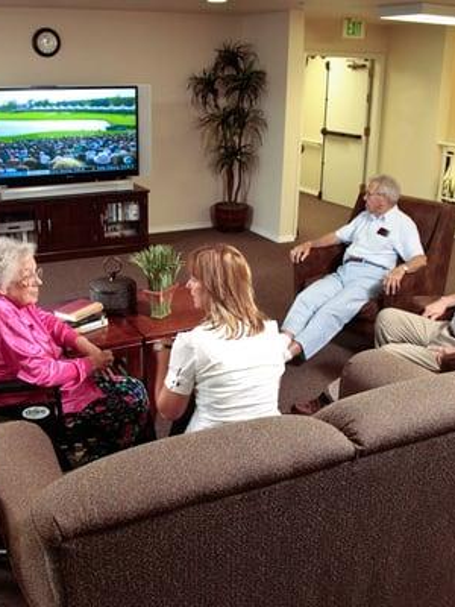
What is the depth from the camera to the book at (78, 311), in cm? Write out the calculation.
Opposite edges: (55, 315), (102, 304)
Physical size parallel to the image plane ≈ 21.0 cm
Size in the image = sqrt((102 - 55)^2 + (315 - 304)^2) = 48 px
Focal length ≈ 690 px
Depth = focal length * physical size / size in the image = 690 * 21.0 / 48 = 301.9 cm
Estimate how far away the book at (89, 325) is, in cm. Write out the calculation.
Opposite edges: (75, 329), (108, 319)
Physical size parallel to the image plane ≈ 14.8 cm
Size in the image = sqrt((108 - 75)^2 + (329 - 319)^2) = 34 px
Depth = focal length * physical size / size in the image = 690 * 14.8 / 34 = 300.4 cm
